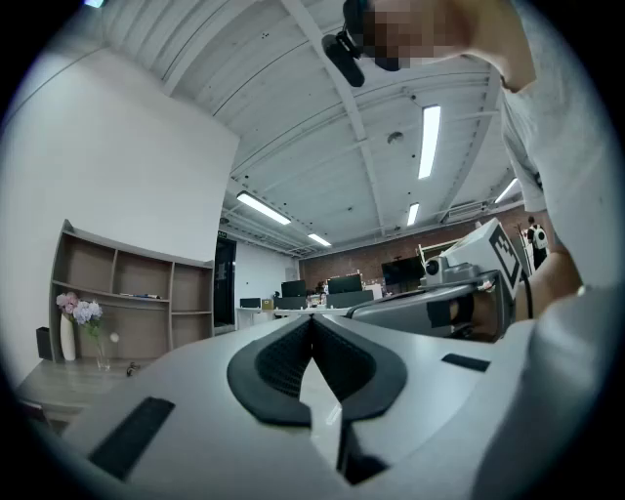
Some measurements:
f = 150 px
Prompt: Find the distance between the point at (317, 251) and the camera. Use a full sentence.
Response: Measured from the camera, the point at (317, 251) is 5.21 metres away.

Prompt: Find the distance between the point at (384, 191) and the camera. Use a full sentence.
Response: Measured from the camera, the point at (384, 191) is 2.84 metres away.

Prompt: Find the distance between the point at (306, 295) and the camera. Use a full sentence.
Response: Measured from the camera, the point at (306, 295) is 2.83 metres away.

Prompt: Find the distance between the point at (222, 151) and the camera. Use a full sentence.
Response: Measured from the camera, the point at (222, 151) is 1.19 metres away.

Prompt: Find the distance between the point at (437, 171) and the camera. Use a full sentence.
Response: Measured from the camera, the point at (437, 171) is 2.18 metres away.

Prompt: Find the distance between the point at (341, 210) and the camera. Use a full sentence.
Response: Measured from the camera, the point at (341, 210) is 3.46 metres away.

